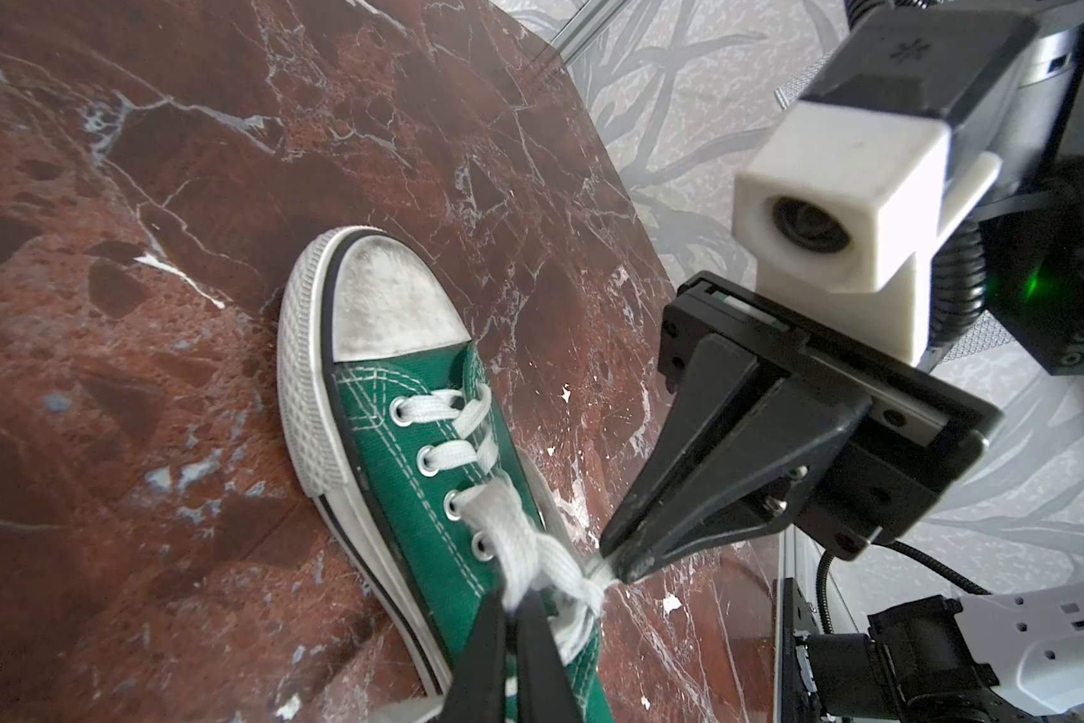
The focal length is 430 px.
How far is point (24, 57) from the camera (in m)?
0.135
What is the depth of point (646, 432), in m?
0.376
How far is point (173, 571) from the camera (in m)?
0.118
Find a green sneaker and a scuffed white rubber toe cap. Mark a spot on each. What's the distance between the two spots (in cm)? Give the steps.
Green sneaker: pixel (435, 504), depth ~ 14.5 cm
Scuffed white rubber toe cap: pixel (393, 309), depth ~ 15.5 cm
Difference in the image plane ~ 6.5 cm
Depth difference = 15.5 - 14.5 = 1.0 cm
Straight-line distance = sqrt(difference in the image plane**2 + depth difference**2) = sqrt(6.5**2 + 1.0**2) = 6.6 cm
